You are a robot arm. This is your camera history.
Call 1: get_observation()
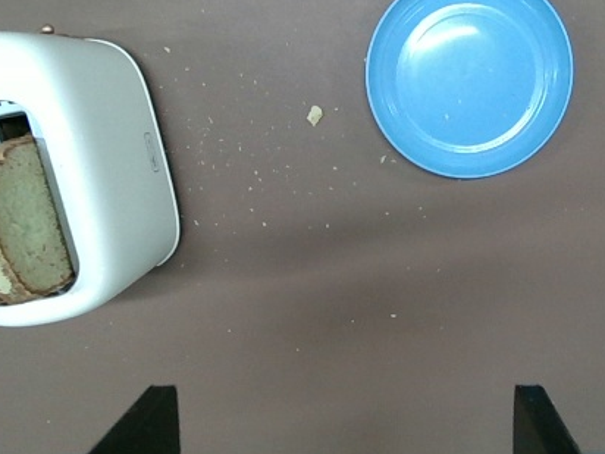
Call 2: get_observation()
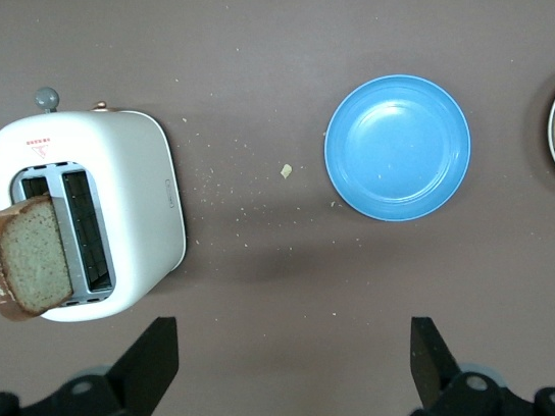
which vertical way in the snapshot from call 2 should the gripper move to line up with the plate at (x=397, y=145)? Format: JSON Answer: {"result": "up"}
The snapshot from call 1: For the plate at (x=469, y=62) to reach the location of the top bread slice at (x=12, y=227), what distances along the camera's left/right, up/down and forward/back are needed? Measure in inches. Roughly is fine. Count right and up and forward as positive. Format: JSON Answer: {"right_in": -13, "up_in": -6, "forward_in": -7}
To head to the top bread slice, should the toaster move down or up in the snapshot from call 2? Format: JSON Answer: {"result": "down"}
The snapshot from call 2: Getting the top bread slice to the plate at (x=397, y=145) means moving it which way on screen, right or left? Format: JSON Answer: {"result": "right"}
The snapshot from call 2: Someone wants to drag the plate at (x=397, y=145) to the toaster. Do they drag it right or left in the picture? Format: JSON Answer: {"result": "left"}
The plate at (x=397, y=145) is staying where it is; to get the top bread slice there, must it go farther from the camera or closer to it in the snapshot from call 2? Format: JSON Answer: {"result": "farther"}
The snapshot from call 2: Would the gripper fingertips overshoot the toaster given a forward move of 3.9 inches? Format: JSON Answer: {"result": false}
